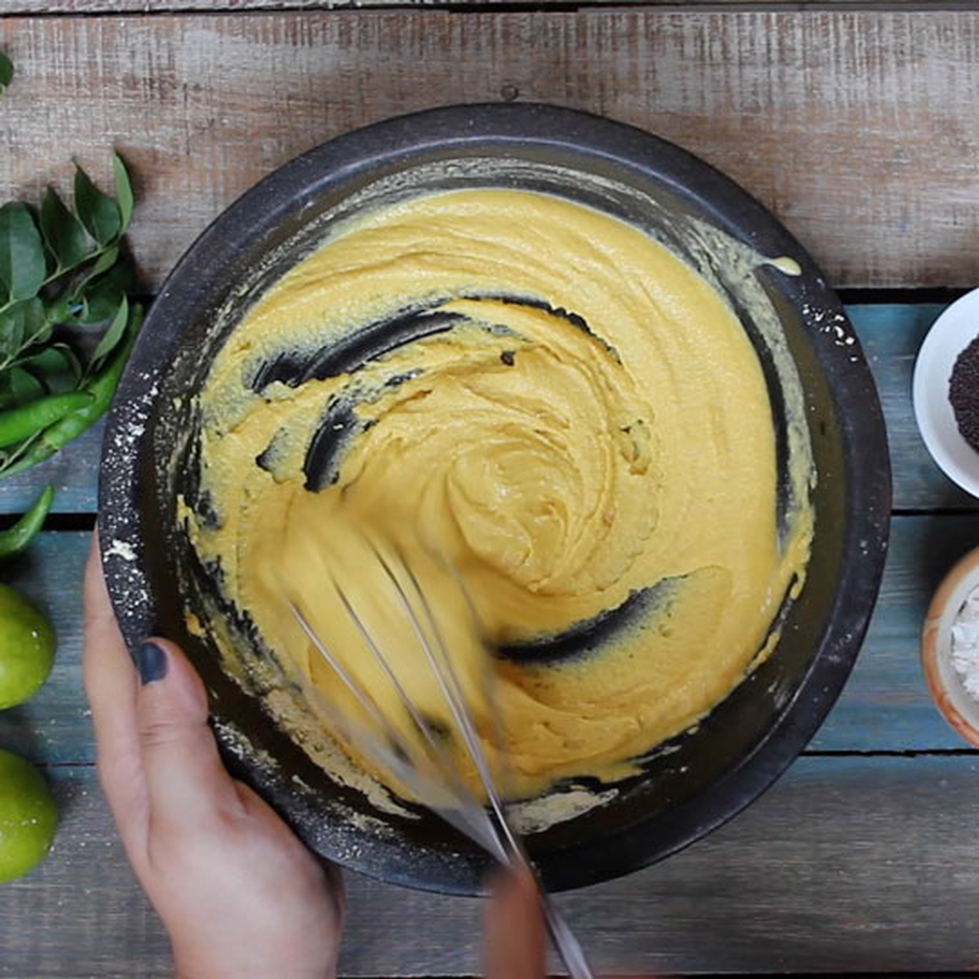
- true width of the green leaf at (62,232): 1.3 centimetres
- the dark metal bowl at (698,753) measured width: 26.0 centimetres
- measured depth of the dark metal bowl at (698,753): 69.1 centimetres
